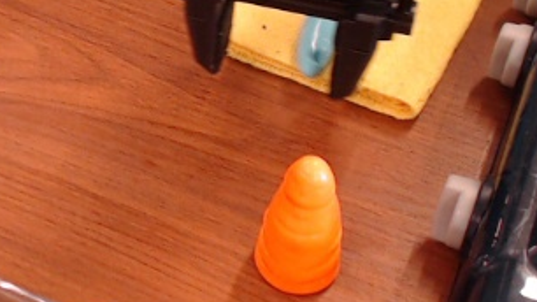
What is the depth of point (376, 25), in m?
0.41
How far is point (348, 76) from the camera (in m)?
0.43
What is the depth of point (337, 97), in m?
0.45
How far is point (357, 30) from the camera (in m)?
0.42
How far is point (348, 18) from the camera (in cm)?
41.6
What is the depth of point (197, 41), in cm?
45.1
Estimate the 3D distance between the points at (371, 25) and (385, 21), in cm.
1.2
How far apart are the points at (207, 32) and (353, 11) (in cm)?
6.1
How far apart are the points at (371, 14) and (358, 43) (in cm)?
1.4
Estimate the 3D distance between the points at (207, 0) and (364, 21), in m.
0.06
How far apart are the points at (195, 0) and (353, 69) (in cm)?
7.0
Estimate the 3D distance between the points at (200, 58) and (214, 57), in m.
0.006
